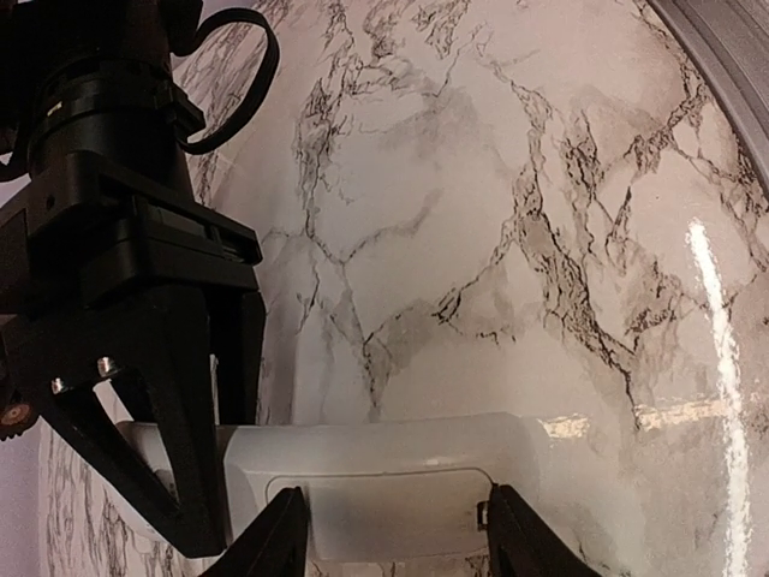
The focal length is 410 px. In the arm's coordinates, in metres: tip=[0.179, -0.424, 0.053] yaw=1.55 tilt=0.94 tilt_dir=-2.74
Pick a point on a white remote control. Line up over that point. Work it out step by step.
White remote control: at (397, 451)
Where the gripper would land: (402, 506)
Offset right in the image ≈ -0.001 m
Offset up in the image ≈ 0.015 m
Image right, in the arm's axes = (cos(yaw), sin(yaw)) = (cos(1.55), sin(1.55)) = (0.021, 1.000)
Image up, in the arm's axes = (-sin(yaw), cos(yaw)) = (-1.000, 0.021)
Move = offset right × image right + offset up × image up = -0.001 × (0.021, 1.000) + 0.015 × (-1.000, 0.021) = (-0.015, -0.001) m
Goal = tip + move = (0.179, -0.424) + (-0.015, -0.001) = (0.164, -0.425) m
Distance to move = √((-0.015)² + (-0.001)²) = 0.015 m
Already lined up (within 0.02 m)? 0.015 < 0.02, so yes
